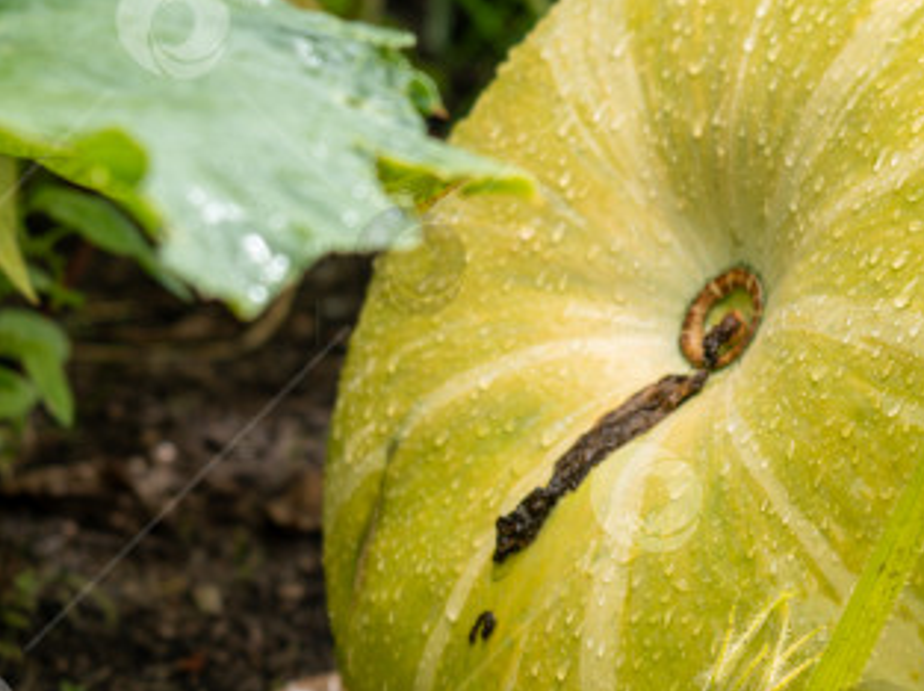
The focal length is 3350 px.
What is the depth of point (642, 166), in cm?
90.1
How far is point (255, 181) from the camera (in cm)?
62.8
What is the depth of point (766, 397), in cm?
81.8
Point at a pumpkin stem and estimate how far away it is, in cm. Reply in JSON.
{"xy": [650, 406], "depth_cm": 85.6}
